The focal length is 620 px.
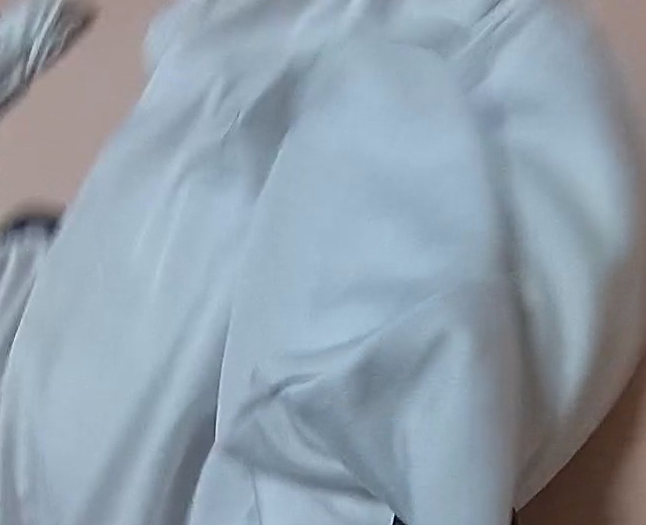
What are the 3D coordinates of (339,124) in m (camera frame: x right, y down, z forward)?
(0.004, -0.045, 0.198)

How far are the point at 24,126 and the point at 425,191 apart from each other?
0.451 meters

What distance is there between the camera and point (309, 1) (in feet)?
0.991

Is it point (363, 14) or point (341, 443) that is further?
point (363, 14)

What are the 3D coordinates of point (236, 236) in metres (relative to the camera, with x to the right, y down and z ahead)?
(-0.032, -0.010, 0.224)

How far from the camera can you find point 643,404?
0.146 m

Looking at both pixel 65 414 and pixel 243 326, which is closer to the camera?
pixel 243 326

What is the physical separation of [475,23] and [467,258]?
0.431 ft

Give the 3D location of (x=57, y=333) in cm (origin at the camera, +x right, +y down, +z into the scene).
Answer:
(-11.6, 2.6, 24.8)

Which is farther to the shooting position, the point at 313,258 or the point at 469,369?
the point at 313,258

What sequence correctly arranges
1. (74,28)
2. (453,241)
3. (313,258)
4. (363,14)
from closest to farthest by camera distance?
1. (453,241)
2. (313,258)
3. (363,14)
4. (74,28)

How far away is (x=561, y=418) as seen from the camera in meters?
0.125

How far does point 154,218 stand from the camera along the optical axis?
0.258 metres

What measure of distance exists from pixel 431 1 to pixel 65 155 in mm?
269

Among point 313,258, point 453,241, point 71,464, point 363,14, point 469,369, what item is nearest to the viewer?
point 469,369

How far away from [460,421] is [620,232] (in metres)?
0.076

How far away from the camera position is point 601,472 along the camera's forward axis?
0.465ft

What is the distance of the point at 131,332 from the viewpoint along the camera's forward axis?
226 mm

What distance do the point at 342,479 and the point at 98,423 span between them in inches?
4.56

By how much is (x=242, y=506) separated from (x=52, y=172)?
0.313m

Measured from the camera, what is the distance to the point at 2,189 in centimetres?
43.5

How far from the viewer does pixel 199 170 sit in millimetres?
259

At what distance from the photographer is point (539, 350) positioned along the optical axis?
0.424 ft
